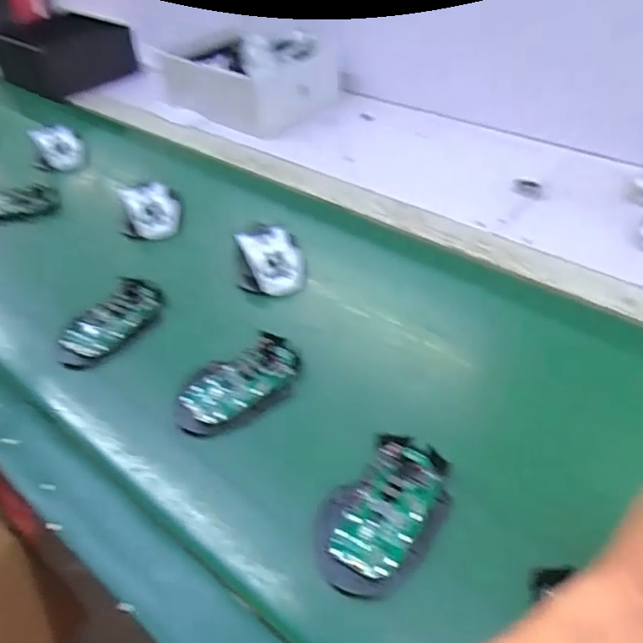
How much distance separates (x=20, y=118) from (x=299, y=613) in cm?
92.6

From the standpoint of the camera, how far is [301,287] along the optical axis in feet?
1.91

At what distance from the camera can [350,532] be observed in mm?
376

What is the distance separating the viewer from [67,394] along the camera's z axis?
0.50 m

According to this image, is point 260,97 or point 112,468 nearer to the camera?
point 112,468

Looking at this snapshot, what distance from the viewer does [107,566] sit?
36.9 cm

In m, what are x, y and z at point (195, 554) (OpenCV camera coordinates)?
(-0.086, 0.160, 0.383)

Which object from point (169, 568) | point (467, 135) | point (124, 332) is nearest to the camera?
point (169, 568)

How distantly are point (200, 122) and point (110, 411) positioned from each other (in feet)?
1.86

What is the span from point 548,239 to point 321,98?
0.47 metres

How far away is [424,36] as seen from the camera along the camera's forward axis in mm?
989

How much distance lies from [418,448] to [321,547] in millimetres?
100

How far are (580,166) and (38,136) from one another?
0.73m

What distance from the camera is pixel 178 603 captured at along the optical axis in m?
0.35

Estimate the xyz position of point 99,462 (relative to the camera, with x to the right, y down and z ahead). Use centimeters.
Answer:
(-17.8, 11.3, 44.6)

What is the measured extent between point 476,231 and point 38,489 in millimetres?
501

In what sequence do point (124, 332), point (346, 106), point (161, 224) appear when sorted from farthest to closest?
1. point (346, 106)
2. point (161, 224)
3. point (124, 332)

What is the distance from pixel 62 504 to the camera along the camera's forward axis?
41.1 centimetres

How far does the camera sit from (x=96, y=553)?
0.38 m

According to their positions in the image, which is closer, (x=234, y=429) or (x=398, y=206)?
(x=234, y=429)

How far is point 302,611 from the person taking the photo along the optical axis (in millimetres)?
352

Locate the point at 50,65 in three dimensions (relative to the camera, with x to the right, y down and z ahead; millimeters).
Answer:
(-487, -460, 1003)
